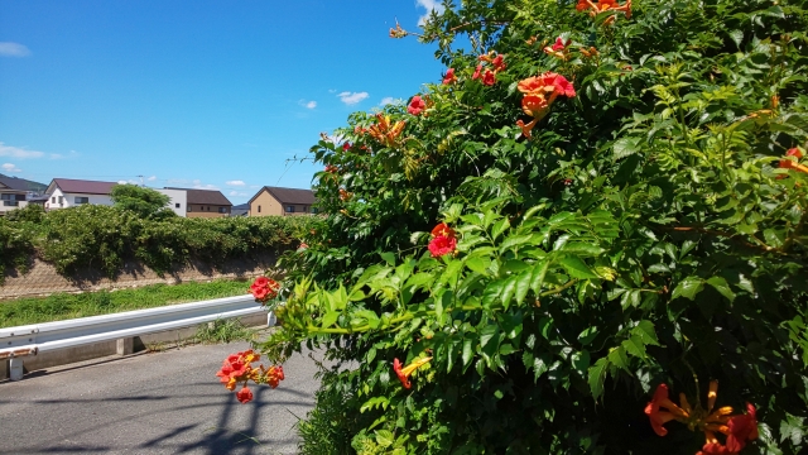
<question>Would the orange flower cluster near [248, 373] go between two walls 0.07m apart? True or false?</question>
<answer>False</answer>
